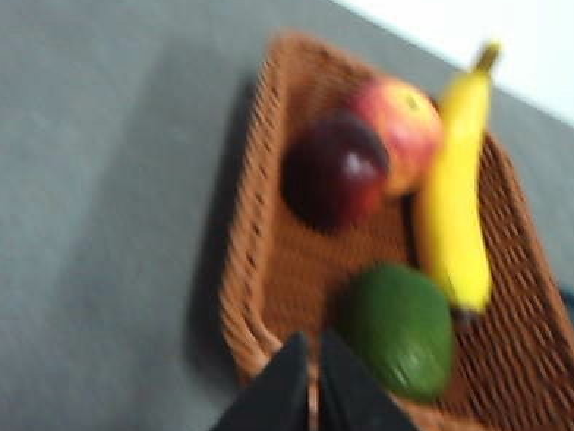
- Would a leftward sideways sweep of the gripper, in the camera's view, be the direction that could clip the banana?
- no
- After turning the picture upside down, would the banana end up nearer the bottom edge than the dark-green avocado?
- yes
